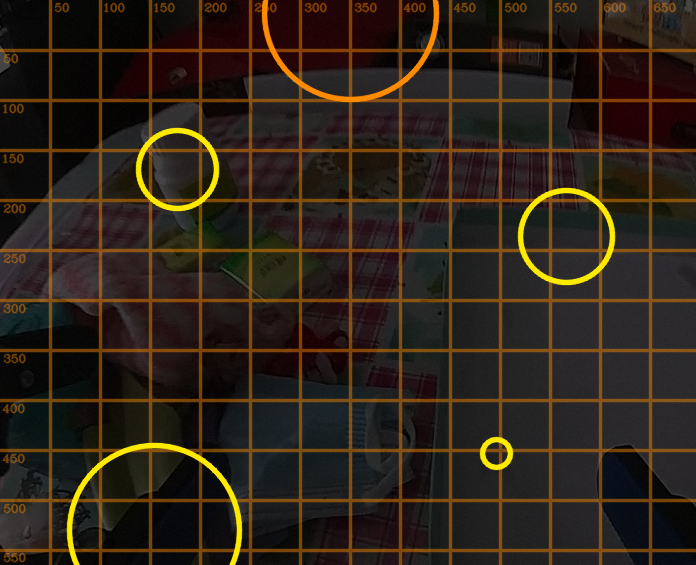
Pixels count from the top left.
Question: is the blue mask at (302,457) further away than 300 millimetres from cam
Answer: no

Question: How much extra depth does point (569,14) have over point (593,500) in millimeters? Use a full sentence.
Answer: Subtracting the depth of point (593,500) from that of point (569,14) gives 403 millimetres.

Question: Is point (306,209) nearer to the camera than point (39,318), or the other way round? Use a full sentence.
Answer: Of the two, point (39,318) and point (306,209), the one nearest the camera is point (39,318).

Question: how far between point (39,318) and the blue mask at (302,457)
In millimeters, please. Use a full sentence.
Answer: As the crow flies, point (39,318) to the blue mask at (302,457) is 159 millimetres.

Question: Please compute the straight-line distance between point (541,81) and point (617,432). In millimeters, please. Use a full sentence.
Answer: The estimated distance from point (617,432) to point (541,81) is 379 millimetres.

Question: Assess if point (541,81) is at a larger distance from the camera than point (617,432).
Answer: yes

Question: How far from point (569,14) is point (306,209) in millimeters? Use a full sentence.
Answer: The direct distance between point (306,209) and point (569,14) works out to 585 millimetres.

